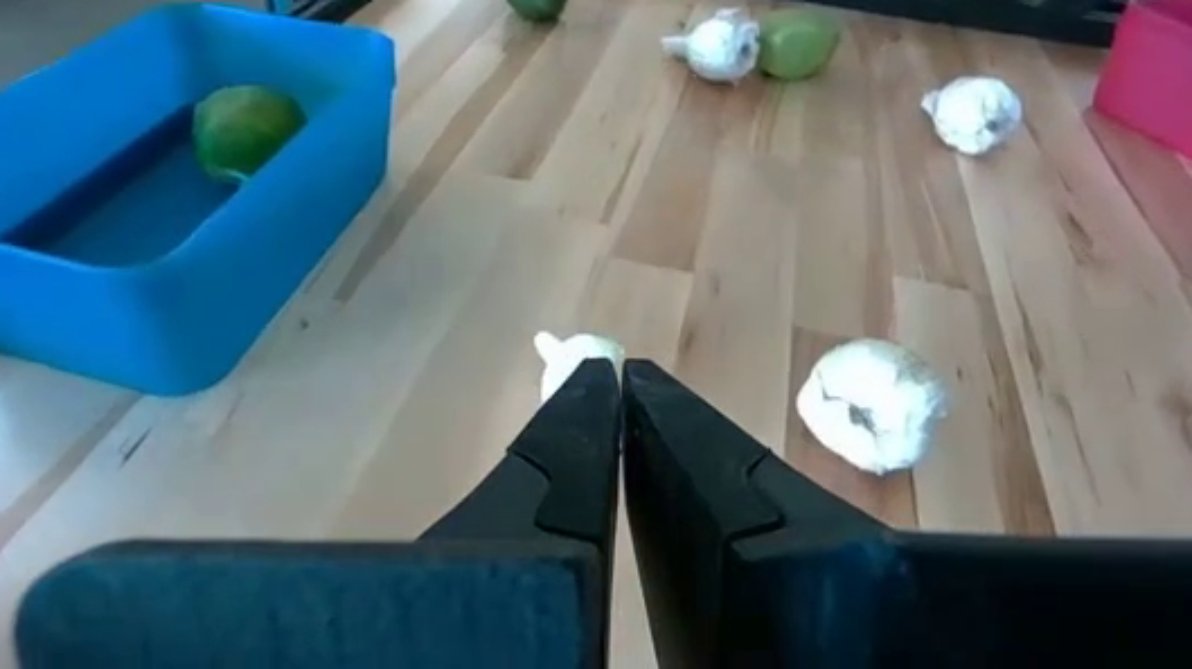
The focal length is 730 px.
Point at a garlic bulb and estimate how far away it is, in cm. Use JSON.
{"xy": [875, 395], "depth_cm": 22.9}
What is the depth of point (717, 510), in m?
0.062
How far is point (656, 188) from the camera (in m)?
0.377
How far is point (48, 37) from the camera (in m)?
2.438
